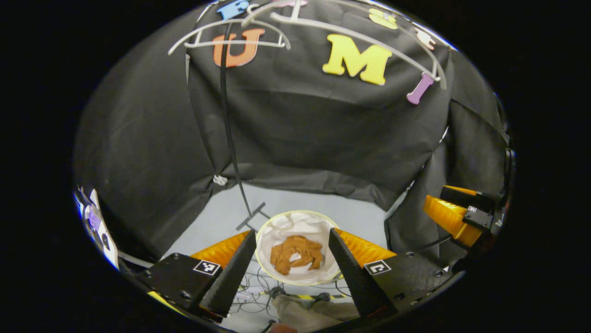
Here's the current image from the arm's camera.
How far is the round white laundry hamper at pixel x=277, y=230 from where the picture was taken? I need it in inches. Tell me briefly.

Somewhere near 25.2 inches.

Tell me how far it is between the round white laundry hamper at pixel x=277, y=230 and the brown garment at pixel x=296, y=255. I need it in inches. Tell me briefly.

Looks like 6.6 inches.

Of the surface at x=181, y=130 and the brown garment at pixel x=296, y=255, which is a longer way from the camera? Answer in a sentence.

The farther one is the surface at x=181, y=130.

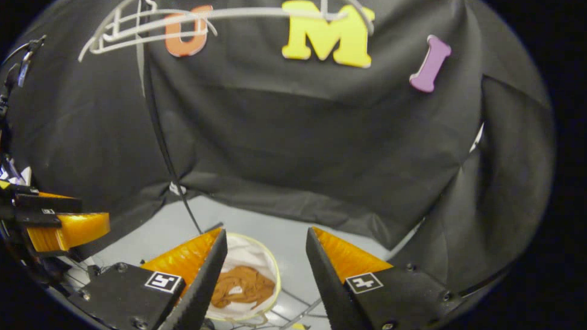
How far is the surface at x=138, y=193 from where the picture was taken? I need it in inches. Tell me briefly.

Somewhere near 40.5 inches.

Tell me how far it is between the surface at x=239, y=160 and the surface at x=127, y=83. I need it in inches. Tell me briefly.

Looks like 31.4 inches.

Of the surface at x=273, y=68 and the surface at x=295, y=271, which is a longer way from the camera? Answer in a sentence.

The farther one is the surface at x=295, y=271.

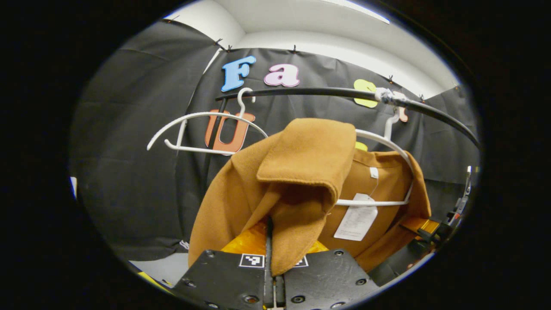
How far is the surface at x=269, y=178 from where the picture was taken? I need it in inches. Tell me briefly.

Somewhere near 3.3 inches.

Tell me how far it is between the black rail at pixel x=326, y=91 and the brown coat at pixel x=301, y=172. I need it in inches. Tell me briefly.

Looks like 7.1 inches.

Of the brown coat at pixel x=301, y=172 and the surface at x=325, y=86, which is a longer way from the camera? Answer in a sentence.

The farther one is the surface at x=325, y=86.

